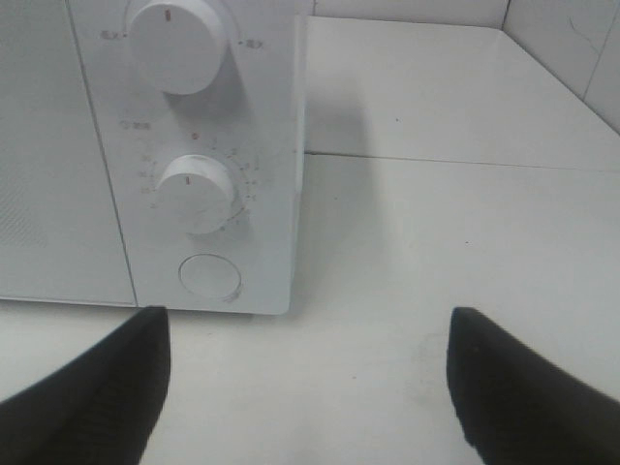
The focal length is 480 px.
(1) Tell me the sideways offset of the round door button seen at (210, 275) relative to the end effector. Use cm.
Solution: Left by 5 centimetres.
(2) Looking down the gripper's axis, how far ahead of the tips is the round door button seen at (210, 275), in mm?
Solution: 149 millimetres.
